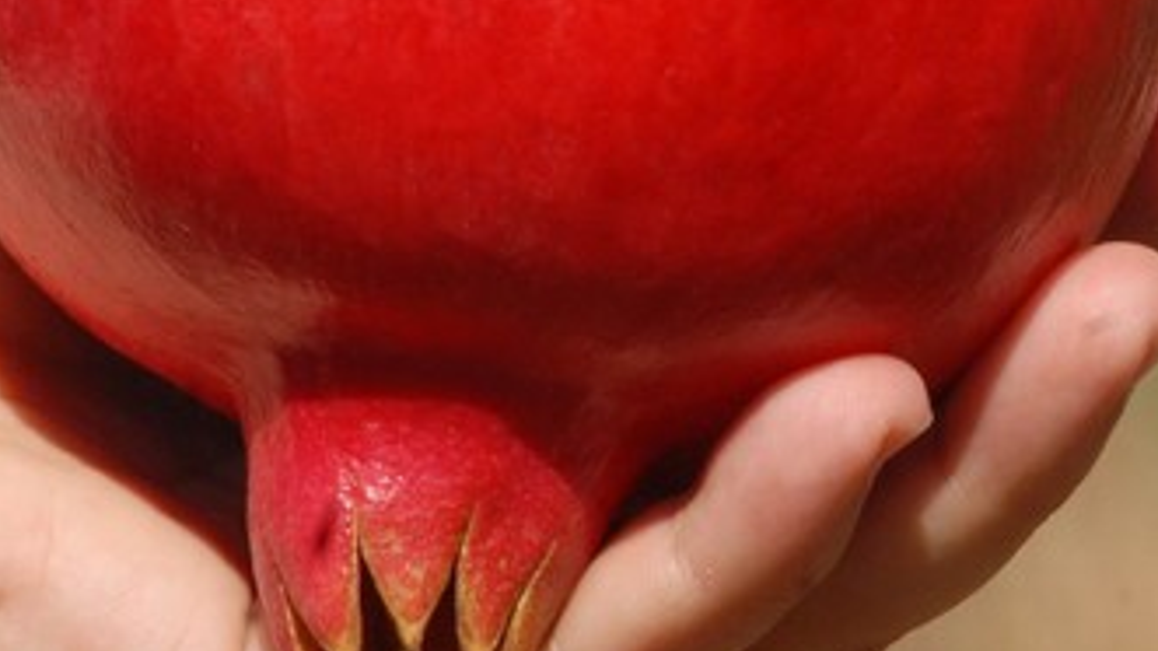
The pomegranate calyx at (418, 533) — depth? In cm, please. Roughly 41.6 cm.
